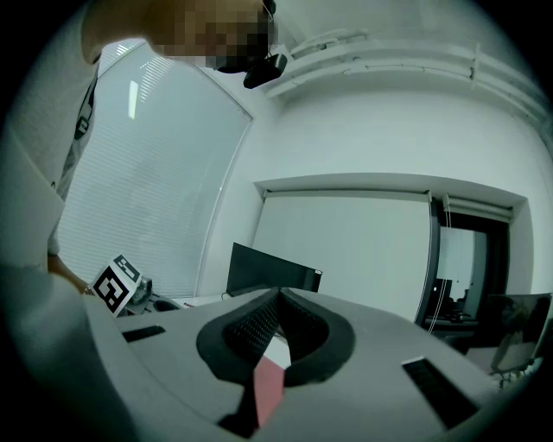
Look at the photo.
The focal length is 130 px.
Operator: Tell me how far into the scene the surface at <306, 208> sits, measured from the camera.
Options: 161.7 centimetres | 102.1 centimetres
Robot: 102.1 centimetres
Operator: Quick check: how far is the surface at <218, 264> from the surface at <203, 295>?
Options: 50.5 centimetres | 29.3 centimetres | 86.8 centimetres
Robot: 29.3 centimetres
Operator: Of the surface at <165, 292> and the surface at <203, 295>, which has the smaller depth?
Options: the surface at <165, 292> | the surface at <203, 295>
Robot: the surface at <165, 292>
Operator: please estimate depth for the surface at <218, 264>
Options: 53.3 centimetres | 102.1 centimetres | 195.7 centimetres | 375.0 centimetres
Robot: 102.1 centimetres
Operator: Depth check: is the surface at <273, 158> in front of the surface at <185, 273> from the camera's point of view?
Options: No | Yes
Robot: No
